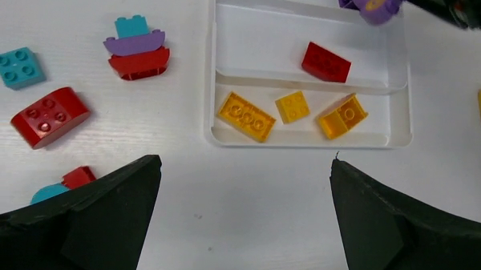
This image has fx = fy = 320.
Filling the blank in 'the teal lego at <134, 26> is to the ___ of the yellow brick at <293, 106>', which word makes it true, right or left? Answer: left
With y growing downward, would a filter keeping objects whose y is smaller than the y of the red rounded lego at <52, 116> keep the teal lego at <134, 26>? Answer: yes
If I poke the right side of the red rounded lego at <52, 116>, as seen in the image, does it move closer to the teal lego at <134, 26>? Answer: no
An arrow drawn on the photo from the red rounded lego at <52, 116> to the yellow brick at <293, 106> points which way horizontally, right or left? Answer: right
